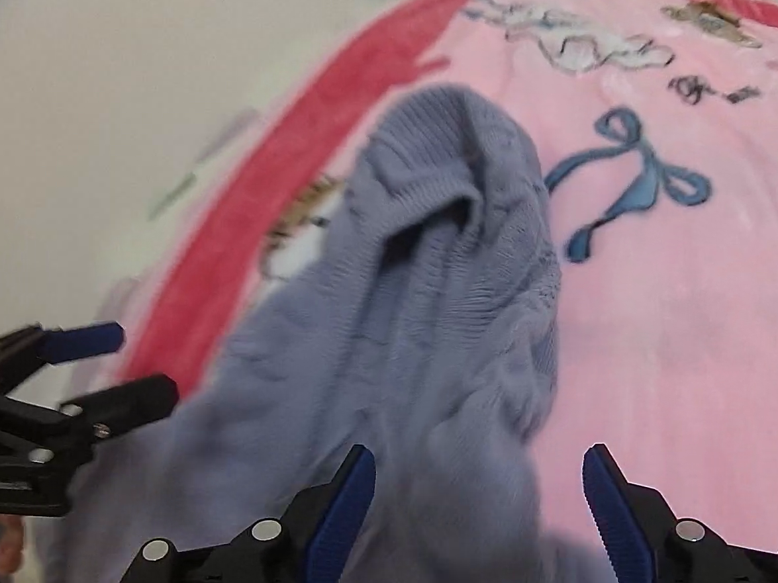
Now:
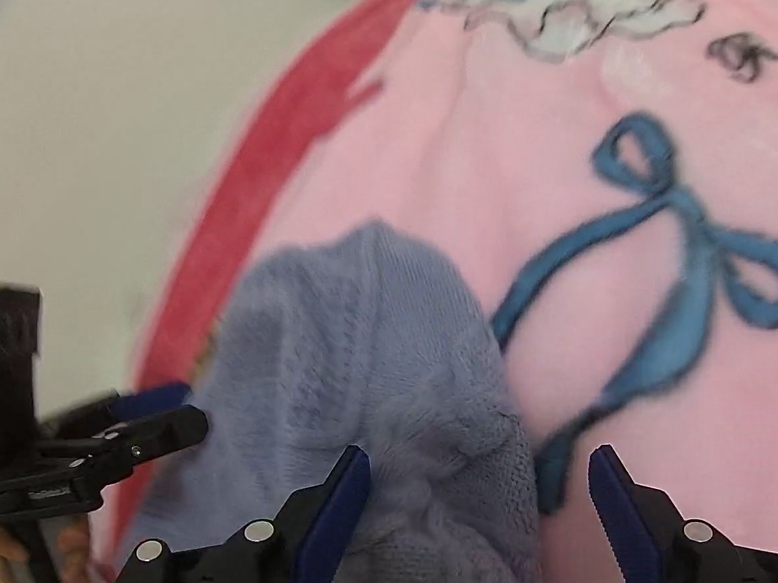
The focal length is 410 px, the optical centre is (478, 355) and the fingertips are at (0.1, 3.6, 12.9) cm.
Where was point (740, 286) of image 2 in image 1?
[672, 186]
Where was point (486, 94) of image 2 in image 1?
[529, 82]
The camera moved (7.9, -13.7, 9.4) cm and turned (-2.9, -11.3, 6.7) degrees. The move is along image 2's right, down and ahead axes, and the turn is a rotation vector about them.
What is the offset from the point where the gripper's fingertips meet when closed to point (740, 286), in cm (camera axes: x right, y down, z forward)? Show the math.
Match in image 1: (672, 186)
Lens distortion: too large to triangulate
Estimated depth: about 13.7 cm
Right of the camera: about 10.4 cm
Down from the camera: about -2.8 cm
Offset = (right, down, depth) - fingertips = (10.4, -2.8, 13.7) - (0.1, 3.6, 12.9) = (10.3, -6.4, 0.8) cm
Between the fingers? no
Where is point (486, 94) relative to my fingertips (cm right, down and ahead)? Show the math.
Match in image 1: (529, 82)
Lens distortion: large, but it has little effect on this depth
Without the rotation = (529, 82) rotated by (2.9, 11.3, -6.7) degrees = (581, 30)
Parallax in x = 581 - 486 = 95 px
Pixels from centre = 581 - 478 = 103 px
Depth = (focal length * move right - pixels from centre * move ahead) / parallax = (410 * 7.9 - 103 * 9.4) / 95 = (3239 - 968.2) / 95 = 2270.8 / 95 = 23.9 cm
Right of the camera: about 0.6 cm
Down from the camera: about -17.9 cm
Offset = (right, down, depth) - fingertips = (0.6, -17.9, 23.9) - (0.1, 3.6, 12.9) = (0.5, -21.5, 11.0) cm
Between the fingers? no
